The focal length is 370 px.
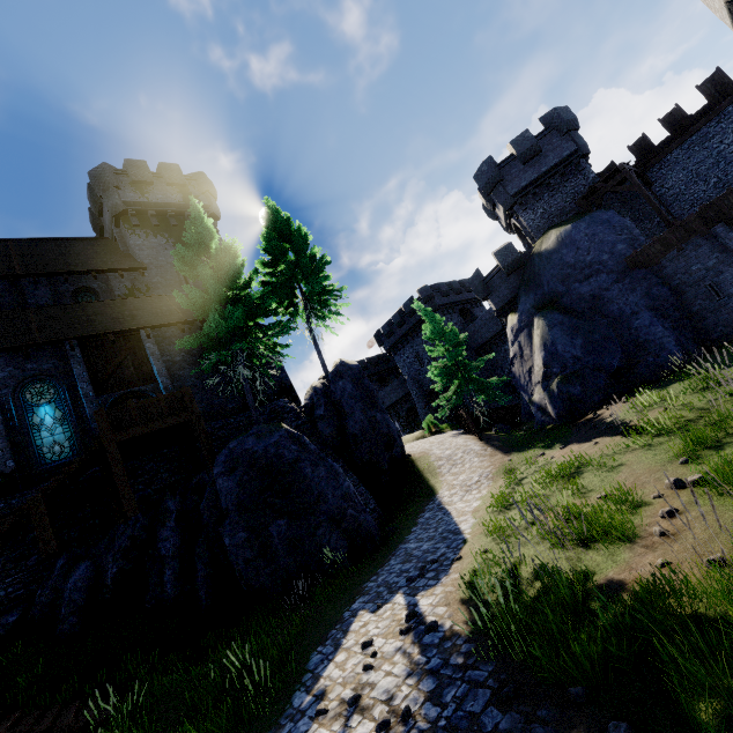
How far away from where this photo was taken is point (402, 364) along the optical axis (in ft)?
161

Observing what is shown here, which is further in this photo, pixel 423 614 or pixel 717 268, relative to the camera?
pixel 717 268

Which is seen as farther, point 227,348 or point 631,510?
point 227,348

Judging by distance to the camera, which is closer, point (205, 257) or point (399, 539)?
point (399, 539)

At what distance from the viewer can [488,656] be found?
16.7 ft

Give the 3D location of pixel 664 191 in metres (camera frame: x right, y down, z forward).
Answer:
(18.31, -10.76, 22.75)

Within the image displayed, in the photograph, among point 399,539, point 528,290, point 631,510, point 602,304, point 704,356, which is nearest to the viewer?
point 631,510

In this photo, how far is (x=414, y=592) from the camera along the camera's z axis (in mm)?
8442

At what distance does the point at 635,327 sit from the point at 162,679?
75.2 feet

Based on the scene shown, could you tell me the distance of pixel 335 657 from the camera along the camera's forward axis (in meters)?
7.36

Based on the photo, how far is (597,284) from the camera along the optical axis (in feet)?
65.6

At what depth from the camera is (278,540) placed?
43.8 ft

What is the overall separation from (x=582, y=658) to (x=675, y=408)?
32.6 ft

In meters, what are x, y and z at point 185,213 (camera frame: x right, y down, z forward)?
(-13.14, -11.11, 26.88)

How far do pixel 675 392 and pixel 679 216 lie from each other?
56.0ft

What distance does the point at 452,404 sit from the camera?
26.2 metres

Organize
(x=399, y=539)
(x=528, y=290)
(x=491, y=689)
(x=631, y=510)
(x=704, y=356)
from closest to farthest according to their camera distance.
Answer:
(x=491, y=689) → (x=631, y=510) → (x=399, y=539) → (x=704, y=356) → (x=528, y=290)

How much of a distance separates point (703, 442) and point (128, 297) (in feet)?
81.9

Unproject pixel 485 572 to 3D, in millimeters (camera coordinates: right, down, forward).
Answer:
(2277, 3965, 7099)

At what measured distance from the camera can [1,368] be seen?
15254mm

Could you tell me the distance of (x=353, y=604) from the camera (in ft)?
32.0

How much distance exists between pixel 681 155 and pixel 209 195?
3122 centimetres

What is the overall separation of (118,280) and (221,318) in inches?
388
